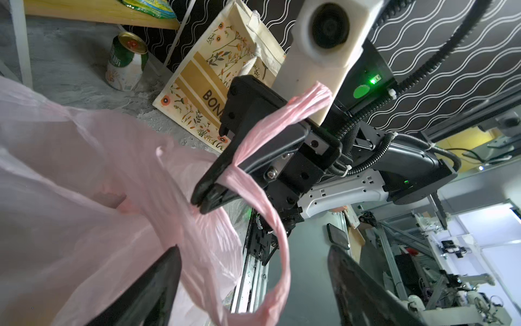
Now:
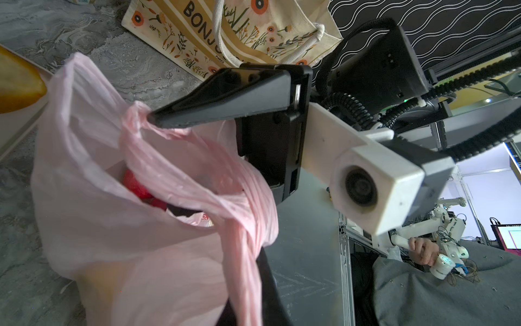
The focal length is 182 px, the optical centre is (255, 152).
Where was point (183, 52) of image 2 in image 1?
[197, 124]
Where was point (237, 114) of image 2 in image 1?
moved
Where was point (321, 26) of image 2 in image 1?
hidden
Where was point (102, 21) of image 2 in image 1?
[138, 102]
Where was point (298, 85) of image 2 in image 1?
moved
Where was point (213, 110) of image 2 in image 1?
moved
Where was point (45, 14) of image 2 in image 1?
[97, 97]
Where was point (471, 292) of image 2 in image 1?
out of view
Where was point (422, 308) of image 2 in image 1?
out of view
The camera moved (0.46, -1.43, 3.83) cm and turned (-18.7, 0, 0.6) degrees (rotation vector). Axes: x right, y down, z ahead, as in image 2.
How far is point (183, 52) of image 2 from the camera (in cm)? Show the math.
In image 1: (197, 124)
Lens distortion: small, but non-square pixels can throw off triangulation
Depth: about 43.0 cm
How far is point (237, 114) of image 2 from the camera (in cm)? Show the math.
In image 1: it moved, so can't triangulate
Depth: about 10.3 cm
